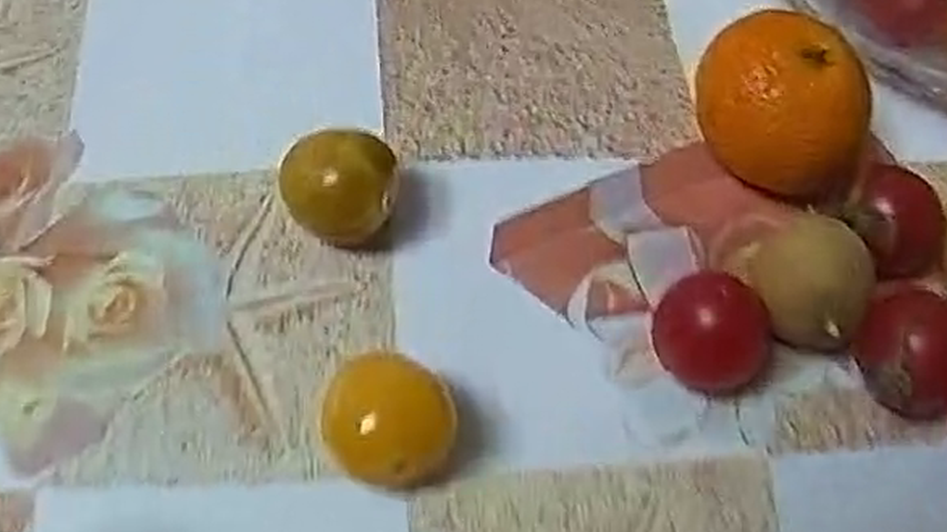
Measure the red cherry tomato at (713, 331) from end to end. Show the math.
Actual size ≈ 2.0 cm
Edge pixels: (671, 374), (754, 291)
Apparent size = √((754 - 671)² + (374 - 291)²) = 117 px
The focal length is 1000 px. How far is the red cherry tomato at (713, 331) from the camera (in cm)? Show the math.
Depth = focal length × actual size / apparent size = 1000 × 2.0 / 117 = 17.1 cm
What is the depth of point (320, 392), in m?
0.177
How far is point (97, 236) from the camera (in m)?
0.191
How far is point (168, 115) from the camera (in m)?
0.201
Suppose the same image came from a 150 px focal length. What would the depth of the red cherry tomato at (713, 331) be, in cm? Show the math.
Depth = focal length × actual size / apparent size = 150 × 2.0 / 117 = 2.6 cm
